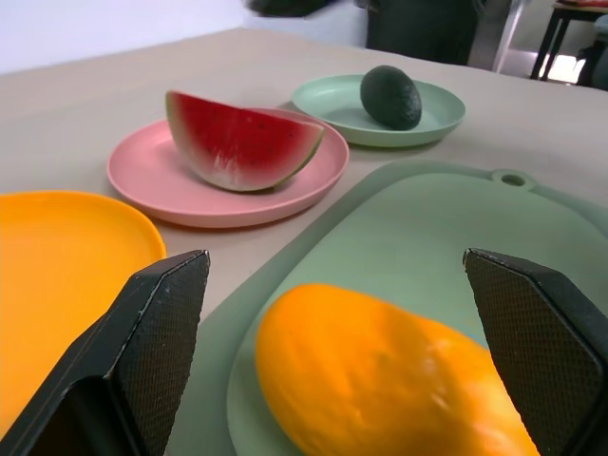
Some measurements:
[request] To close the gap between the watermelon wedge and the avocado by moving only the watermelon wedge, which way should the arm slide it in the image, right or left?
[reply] right
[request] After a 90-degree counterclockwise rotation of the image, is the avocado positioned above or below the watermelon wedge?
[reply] above
